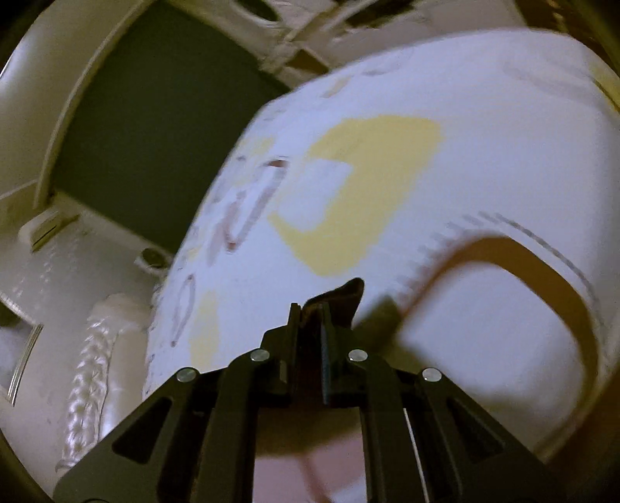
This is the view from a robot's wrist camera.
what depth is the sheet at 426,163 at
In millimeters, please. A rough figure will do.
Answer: 176 millimeters
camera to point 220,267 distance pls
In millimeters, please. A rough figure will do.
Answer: 505 millimeters
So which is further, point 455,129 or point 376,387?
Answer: point 455,129
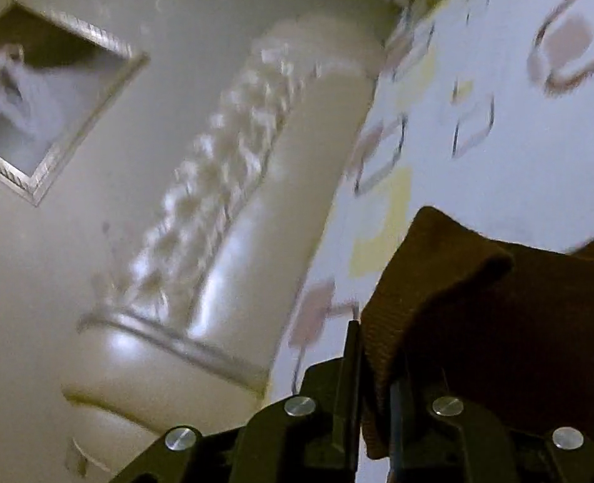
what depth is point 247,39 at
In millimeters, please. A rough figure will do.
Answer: 1789 millimeters
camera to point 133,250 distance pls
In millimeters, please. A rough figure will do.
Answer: 1145 millimeters
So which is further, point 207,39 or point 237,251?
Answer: point 207,39
